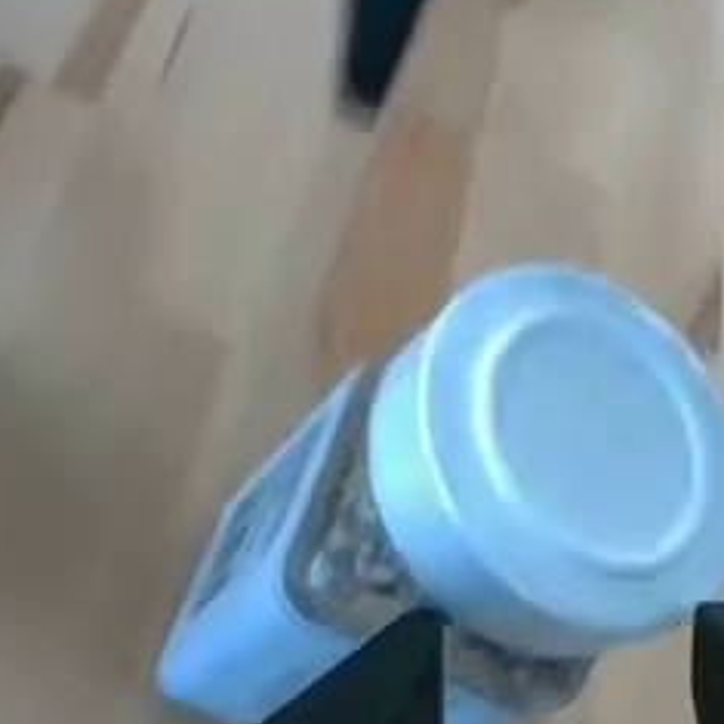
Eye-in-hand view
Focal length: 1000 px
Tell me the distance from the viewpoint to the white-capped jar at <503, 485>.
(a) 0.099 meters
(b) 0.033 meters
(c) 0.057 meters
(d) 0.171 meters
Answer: a
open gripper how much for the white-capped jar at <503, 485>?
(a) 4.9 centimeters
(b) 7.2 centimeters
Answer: a
